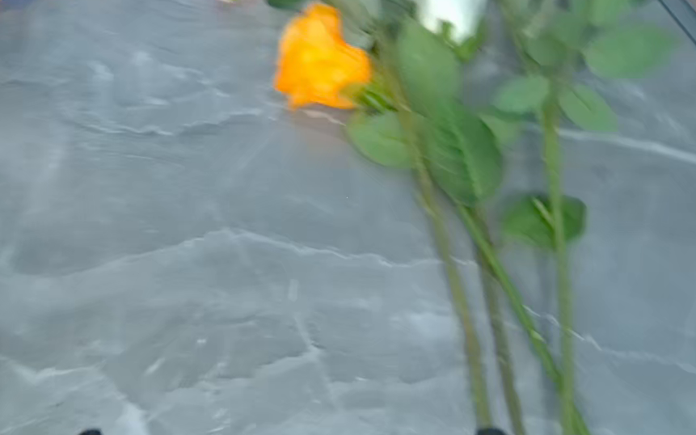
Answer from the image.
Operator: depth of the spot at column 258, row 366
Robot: 297 millimeters
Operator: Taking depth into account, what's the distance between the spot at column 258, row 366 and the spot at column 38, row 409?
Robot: 124 millimeters
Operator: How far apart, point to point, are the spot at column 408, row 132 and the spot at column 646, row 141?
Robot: 135 millimeters
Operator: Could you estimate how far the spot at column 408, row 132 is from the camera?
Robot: 323 millimeters
